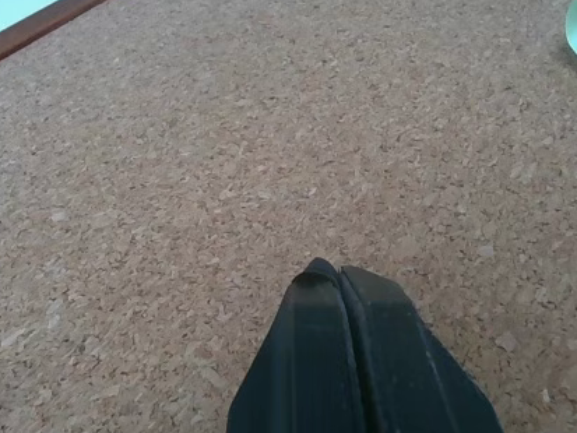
Q1. Camera-wise, the spot at pixel column 576, row 383 or the spot at pixel column 31, row 200, which is closer? Answer in a sentence.
A1. The spot at pixel column 576, row 383 and the spot at pixel column 31, row 200 differ in depth, and the closer of them is the spot at pixel column 576, row 383.

Q2. How far does the camera sit from the spot at pixel column 493, row 386? Answer in a sentence.
A2. In camera coordinates, the spot at pixel column 493, row 386 has a depth of 9.2 centimetres.

Q3. depth of the spot at pixel column 253, row 312
Answer in a sentence.
A3. The depth of the spot at pixel column 253, row 312 is 10.9 centimetres.

Q4. Is the spot at pixel column 531, row 183 farther from the camera than the spot at pixel column 488, row 98?
A4. Nope

Q5. How much distance separates the camera from the spot at pixel column 405, row 289? Answer in a sentence.
A5. The distance between the lens and the spot at pixel column 405, row 289 is 10.8 centimetres.

Q6. Could you work out the distance between the spot at pixel column 405, row 289 and the spot at pixel column 253, row 312? Answer in a sentence.
A6. The vector from the spot at pixel column 405, row 289 to the spot at pixel column 253, row 312 has a length of 3.0 centimetres.

